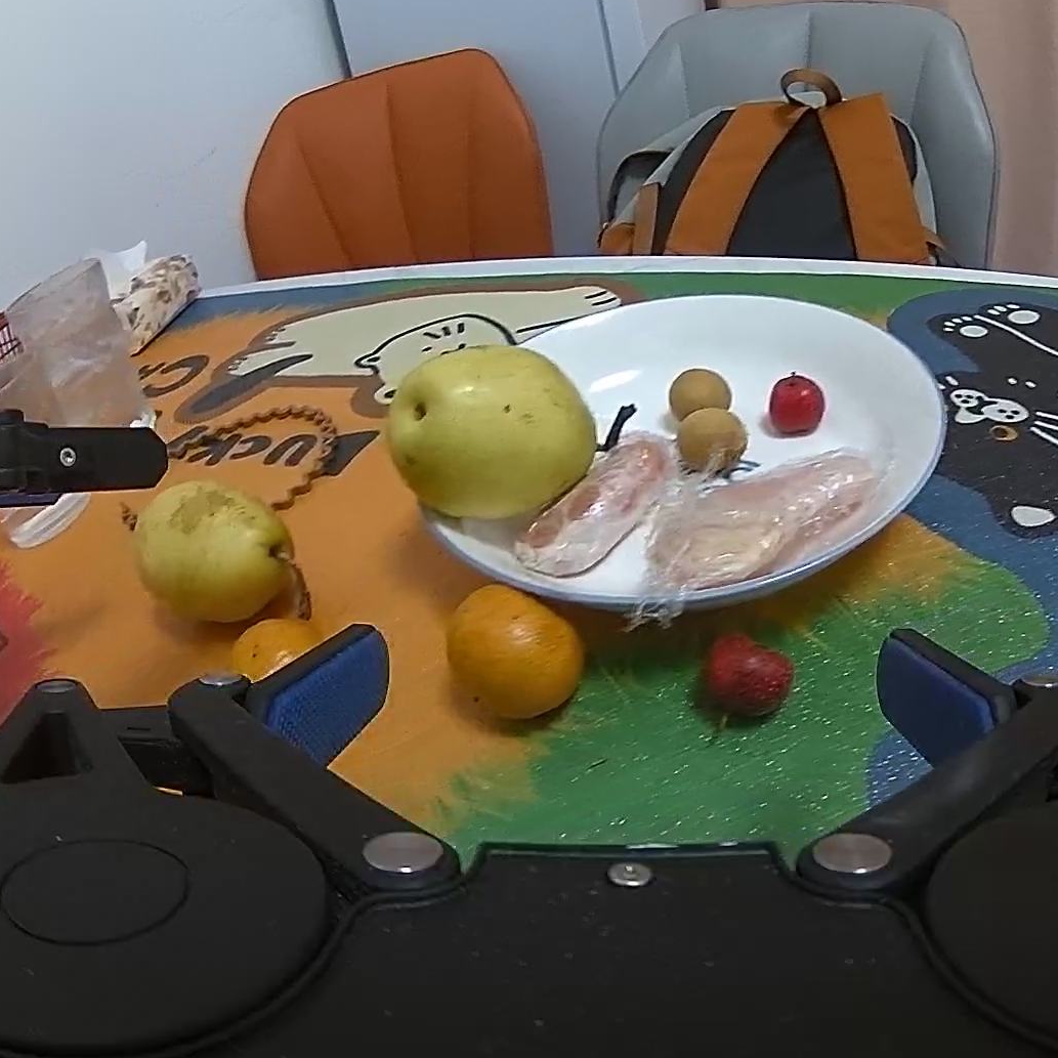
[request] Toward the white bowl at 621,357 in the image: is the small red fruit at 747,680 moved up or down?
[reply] Up.
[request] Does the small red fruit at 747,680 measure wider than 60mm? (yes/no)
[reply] No.
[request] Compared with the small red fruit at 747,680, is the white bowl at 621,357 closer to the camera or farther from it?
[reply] Farther.
